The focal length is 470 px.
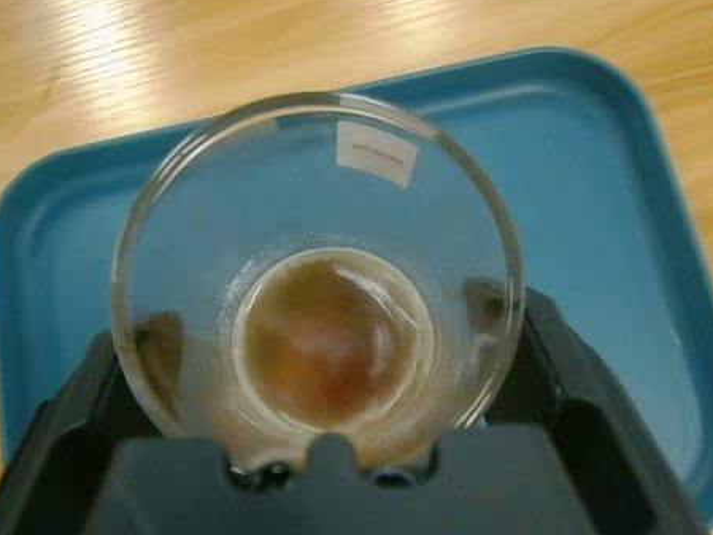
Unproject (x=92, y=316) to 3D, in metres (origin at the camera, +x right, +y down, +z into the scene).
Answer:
(-0.097, 0.018, 0.167)

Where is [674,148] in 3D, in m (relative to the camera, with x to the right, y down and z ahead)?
(0.116, -0.043, 0.189)

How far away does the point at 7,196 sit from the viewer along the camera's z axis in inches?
6.63

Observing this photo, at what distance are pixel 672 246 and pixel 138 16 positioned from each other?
22.3 centimetres

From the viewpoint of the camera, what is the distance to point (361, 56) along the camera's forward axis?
0.20 meters

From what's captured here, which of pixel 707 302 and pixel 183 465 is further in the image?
pixel 707 302

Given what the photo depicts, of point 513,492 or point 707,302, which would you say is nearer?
point 513,492

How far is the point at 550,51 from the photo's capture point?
0.18 meters

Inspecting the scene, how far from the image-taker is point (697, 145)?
18.9 cm

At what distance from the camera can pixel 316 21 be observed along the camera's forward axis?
0.673 feet

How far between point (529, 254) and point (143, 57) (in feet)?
0.56

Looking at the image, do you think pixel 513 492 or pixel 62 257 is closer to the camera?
pixel 513 492

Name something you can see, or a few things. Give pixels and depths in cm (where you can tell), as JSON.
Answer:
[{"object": "teal tray", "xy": [632, 213], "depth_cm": 17.8}, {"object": "clear glass", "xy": [318, 267]}]

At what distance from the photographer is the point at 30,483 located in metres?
0.07

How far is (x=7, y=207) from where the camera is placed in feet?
0.55

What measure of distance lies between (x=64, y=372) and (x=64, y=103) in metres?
0.11

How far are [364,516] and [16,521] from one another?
0.05m

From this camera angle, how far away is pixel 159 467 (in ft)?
0.17
